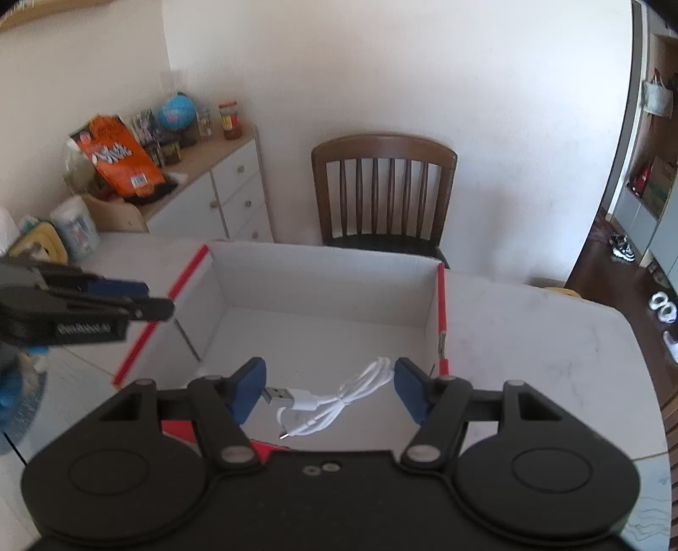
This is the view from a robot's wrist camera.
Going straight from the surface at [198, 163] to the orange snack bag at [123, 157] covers 0.318 m.
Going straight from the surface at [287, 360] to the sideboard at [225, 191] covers 0.716 m.
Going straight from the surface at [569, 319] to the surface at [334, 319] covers 0.357 m.
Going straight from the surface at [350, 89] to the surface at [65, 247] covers 0.903 m.
